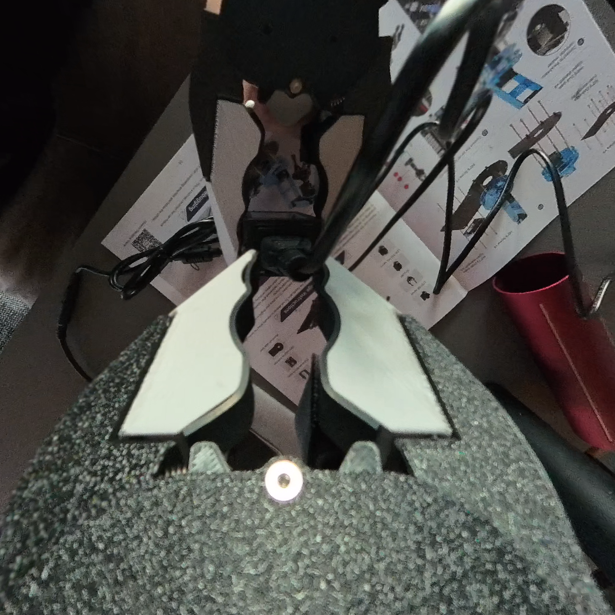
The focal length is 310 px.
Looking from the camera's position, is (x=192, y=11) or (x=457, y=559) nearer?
(x=457, y=559)

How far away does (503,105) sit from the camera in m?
0.259

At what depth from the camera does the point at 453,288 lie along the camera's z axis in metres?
0.313

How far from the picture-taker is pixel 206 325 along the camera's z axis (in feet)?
0.292

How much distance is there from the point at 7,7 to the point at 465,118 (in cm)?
39.0

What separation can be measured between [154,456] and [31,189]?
44.2cm

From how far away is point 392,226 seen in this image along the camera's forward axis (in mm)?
285

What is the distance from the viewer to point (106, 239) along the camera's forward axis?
265mm

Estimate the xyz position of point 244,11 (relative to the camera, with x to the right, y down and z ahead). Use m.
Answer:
(-0.027, -0.129, 0.122)

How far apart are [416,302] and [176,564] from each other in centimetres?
30.0

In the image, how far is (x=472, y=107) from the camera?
255mm

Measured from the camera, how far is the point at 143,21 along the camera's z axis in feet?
0.947

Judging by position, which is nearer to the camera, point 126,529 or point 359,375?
point 126,529

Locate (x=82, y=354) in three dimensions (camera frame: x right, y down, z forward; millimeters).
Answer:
(-228, 46, 300)

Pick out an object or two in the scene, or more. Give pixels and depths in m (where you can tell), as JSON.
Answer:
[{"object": "adapter", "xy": [277, 225], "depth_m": 0.167}, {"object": "red cylinder", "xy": [574, 354], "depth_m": 0.287}, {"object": "cord", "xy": [396, 117]}, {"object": "plug", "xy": [279, 255], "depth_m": 0.140}]

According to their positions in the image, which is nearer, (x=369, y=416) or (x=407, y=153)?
(x=369, y=416)

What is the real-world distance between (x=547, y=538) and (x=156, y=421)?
0.071 m

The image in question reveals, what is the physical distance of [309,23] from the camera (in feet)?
0.417
